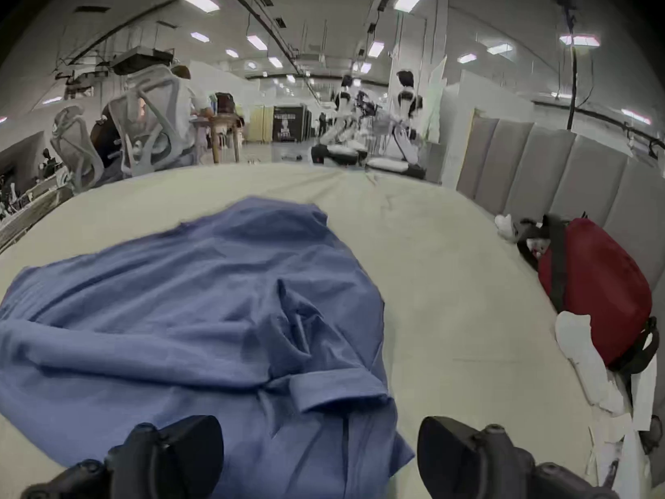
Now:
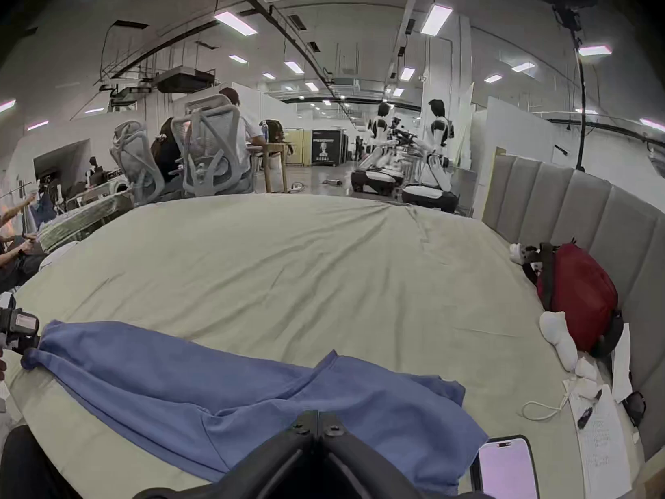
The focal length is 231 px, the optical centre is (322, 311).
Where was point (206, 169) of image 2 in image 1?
[143, 147]
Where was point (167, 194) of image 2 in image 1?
[107, 179]
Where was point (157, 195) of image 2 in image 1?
[96, 182]
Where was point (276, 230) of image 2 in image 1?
[183, 206]
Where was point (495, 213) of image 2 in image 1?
[473, 183]
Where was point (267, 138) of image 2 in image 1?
[216, 110]
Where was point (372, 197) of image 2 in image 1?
[329, 167]
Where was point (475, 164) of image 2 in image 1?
[444, 137]
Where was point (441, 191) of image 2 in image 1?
[407, 163]
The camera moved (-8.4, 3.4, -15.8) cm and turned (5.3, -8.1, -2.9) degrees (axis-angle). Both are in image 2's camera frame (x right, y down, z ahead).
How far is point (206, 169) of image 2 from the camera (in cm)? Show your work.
Match in image 1: (143, 147)
Lens distortion: too large to triangulate
Estimated depth: about 119.9 cm
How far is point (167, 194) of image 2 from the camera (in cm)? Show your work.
Match in image 1: (107, 179)
Lens distortion: too large to triangulate
Estimated depth: about 143.7 cm
